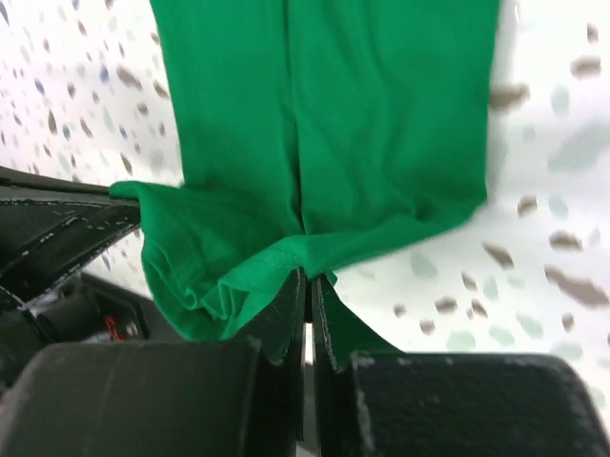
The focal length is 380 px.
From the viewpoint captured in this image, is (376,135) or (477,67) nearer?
(477,67)

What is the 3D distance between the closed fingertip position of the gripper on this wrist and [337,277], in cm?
12.0

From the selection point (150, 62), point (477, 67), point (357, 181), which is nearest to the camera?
point (477, 67)

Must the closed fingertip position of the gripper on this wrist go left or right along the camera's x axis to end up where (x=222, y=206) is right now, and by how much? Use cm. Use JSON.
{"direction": "left", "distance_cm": 5.8}

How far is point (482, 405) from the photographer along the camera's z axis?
0.030 meters

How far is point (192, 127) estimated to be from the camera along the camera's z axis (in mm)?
279

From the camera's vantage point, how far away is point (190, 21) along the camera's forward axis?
247 millimetres

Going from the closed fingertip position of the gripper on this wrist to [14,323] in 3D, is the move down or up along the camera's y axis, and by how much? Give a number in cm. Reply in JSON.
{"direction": "down", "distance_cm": 7.8}

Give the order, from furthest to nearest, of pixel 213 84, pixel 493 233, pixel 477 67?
pixel 213 84 > pixel 493 233 > pixel 477 67

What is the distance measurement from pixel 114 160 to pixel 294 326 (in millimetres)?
344

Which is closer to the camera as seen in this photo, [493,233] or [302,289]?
[302,289]

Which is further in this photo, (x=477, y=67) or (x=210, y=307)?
(x=210, y=307)

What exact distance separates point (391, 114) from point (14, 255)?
21.1 centimetres

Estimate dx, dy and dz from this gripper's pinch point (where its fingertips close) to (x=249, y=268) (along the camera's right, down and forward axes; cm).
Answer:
(-2.6, -0.3, 1.6)

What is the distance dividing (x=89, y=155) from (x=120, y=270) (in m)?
0.140

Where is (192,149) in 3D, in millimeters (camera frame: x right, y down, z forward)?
(-92, -65, 286)

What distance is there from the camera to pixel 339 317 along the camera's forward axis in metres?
0.095

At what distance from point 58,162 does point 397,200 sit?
405 mm

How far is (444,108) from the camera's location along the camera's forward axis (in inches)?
7.20

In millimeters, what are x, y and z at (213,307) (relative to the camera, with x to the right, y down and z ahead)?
(-58, 42, 219)

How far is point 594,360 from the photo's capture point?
19.7 centimetres

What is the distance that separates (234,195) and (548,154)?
0.191 metres

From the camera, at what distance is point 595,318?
188mm

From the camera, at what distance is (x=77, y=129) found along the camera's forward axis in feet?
1.234

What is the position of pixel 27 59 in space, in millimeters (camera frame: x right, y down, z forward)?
(-289, -177, 375)

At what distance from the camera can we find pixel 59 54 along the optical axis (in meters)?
0.343

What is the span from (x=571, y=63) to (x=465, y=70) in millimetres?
42
